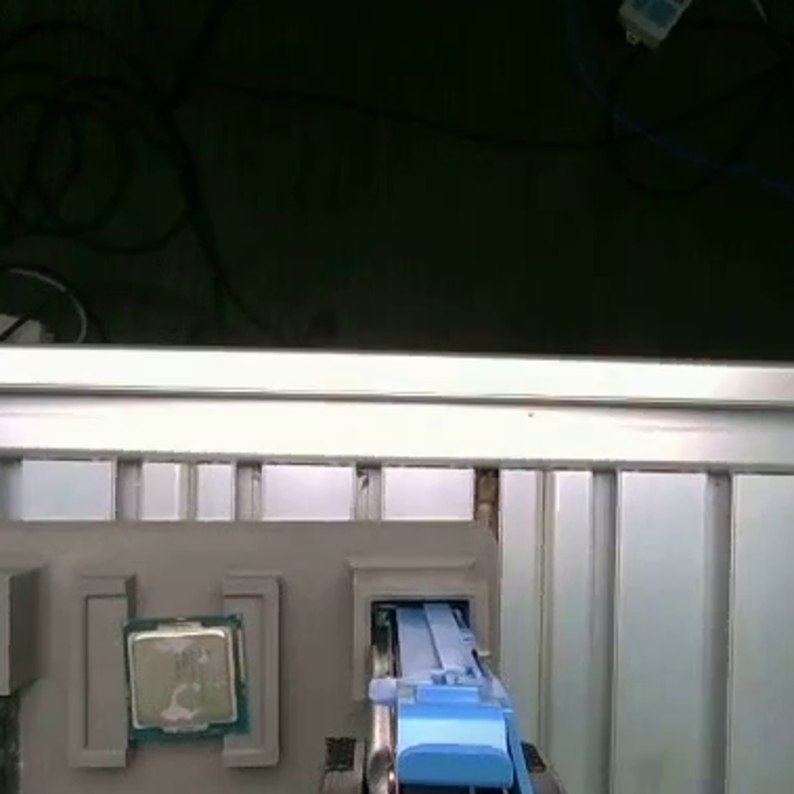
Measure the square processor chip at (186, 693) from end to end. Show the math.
Physical size ~ 3.6 cm
Edges: (183, 620), (189, 735)
Apparent size = sqrt((189 - 183)**2 + (735 - 620)**2) = 115 px
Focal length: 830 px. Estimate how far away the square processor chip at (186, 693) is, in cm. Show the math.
Depth = focal length * physical size / apparent size = 830 * 3.6 / 115 = 26.0 cm
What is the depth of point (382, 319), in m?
1.108
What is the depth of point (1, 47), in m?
1.100
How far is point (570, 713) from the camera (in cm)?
27.9
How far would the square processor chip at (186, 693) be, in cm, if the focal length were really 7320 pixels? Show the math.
Depth = focal length * physical size / apparent size = 7320 * 3.6 / 115 = 229.1 cm
